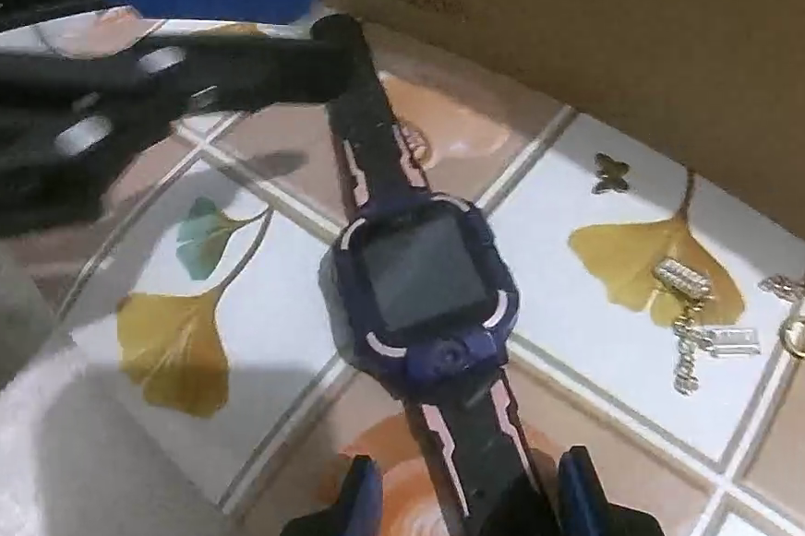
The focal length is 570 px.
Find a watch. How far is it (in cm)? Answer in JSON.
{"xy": [427, 293], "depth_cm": 13.1}
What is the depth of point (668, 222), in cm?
14.5
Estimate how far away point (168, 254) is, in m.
0.146
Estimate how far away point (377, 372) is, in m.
0.128
